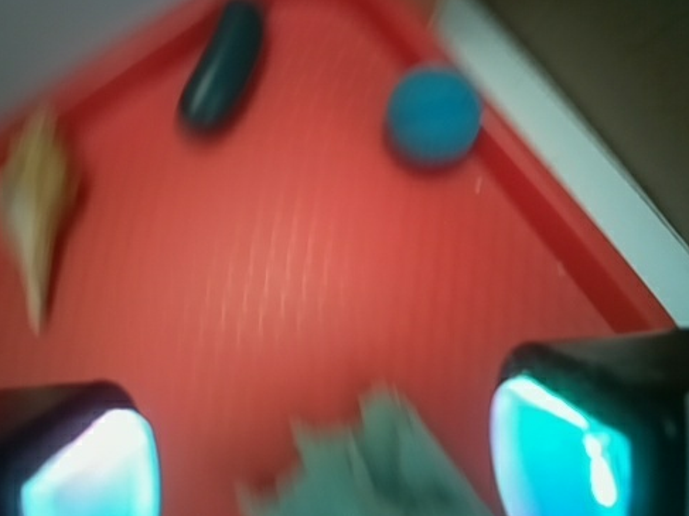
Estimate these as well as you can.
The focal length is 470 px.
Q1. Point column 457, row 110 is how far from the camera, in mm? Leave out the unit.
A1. 186

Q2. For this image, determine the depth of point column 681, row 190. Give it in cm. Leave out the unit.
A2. 20.8

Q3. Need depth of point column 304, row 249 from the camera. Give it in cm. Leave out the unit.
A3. 20.9

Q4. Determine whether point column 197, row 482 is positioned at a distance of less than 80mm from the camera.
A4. nope

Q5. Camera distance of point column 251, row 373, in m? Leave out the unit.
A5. 0.199

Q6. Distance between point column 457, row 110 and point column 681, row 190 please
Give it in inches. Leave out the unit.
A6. 4.5

